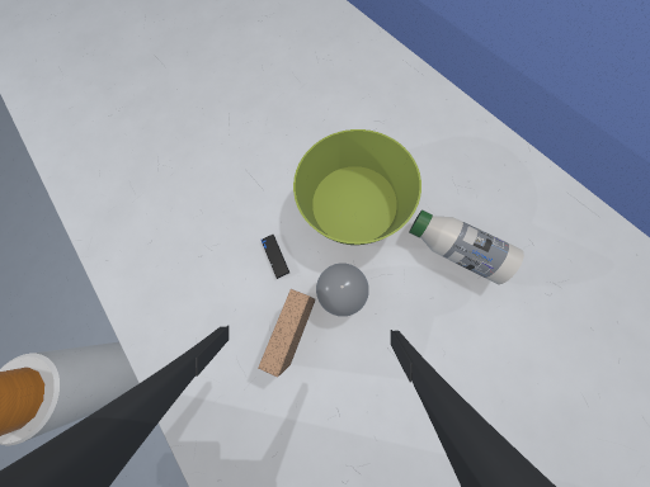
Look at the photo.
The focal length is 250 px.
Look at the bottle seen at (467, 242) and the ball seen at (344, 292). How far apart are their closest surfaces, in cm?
7.4 cm

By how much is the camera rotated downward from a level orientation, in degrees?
74°

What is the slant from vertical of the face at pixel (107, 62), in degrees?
90°

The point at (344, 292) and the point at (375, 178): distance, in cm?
16.6 cm

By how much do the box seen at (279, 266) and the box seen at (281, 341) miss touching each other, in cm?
2.8 cm

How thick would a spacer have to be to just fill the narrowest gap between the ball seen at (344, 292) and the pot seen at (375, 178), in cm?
2.1 cm

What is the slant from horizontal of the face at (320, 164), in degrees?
76°

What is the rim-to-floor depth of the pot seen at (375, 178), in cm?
5.3 cm

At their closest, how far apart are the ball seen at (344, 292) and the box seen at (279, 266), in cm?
4.3 cm

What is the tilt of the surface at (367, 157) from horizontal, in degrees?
75°

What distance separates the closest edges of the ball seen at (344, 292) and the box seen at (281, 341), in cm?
0.4 cm

